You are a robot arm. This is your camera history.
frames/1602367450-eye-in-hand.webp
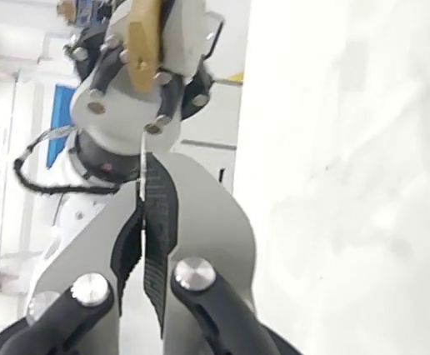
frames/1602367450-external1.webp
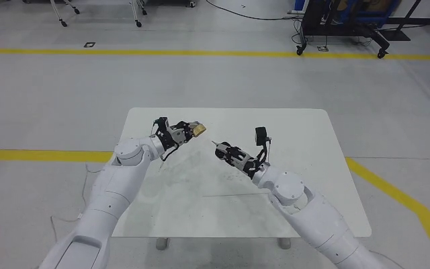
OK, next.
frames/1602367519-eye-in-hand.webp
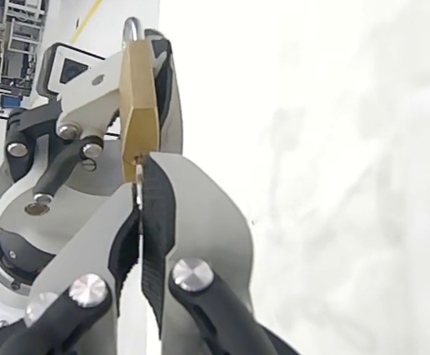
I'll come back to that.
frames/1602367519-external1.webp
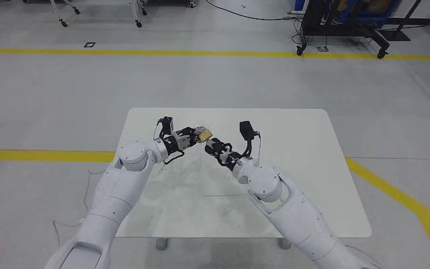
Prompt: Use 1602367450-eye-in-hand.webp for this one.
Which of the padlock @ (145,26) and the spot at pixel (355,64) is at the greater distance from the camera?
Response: The spot at pixel (355,64).

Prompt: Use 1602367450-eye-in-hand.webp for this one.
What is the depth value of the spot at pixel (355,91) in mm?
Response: ~366 millimetres.

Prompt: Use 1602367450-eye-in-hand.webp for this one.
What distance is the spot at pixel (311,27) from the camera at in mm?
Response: ~438 millimetres.

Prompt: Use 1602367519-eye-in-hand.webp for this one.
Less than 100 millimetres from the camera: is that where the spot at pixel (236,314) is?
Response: Yes.

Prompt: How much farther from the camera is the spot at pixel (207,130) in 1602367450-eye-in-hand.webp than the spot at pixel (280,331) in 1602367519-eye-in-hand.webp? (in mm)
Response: 1982 millimetres.

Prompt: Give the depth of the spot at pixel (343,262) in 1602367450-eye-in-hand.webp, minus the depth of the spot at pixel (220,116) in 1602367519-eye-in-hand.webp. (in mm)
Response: -72 millimetres.

